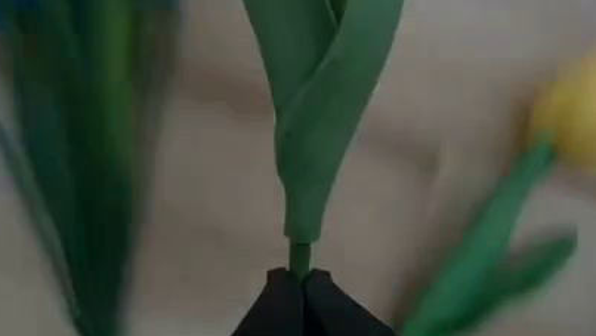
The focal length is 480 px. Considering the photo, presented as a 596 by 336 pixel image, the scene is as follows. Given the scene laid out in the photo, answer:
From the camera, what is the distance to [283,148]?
10.7cm

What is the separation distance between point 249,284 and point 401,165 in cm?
7.2

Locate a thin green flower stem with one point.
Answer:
(298,253)

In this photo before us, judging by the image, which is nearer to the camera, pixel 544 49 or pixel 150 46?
pixel 150 46

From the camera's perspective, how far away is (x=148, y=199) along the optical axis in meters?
0.167

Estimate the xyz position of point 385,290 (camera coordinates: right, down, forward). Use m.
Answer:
(0.033, 0.047, 0.182)

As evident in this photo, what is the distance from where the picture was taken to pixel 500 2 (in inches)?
7.52

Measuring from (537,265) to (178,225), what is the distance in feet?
0.438

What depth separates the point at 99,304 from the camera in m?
0.162

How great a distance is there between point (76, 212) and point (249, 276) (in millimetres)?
65

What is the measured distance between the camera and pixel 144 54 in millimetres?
167

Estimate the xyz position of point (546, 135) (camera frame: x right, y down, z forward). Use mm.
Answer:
(87, -11, 179)

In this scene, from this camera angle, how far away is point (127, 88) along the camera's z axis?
0.530 ft

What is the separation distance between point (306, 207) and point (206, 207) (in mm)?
70

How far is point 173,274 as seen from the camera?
0.168 meters

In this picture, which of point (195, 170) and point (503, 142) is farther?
point (503, 142)

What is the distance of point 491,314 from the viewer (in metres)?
0.180
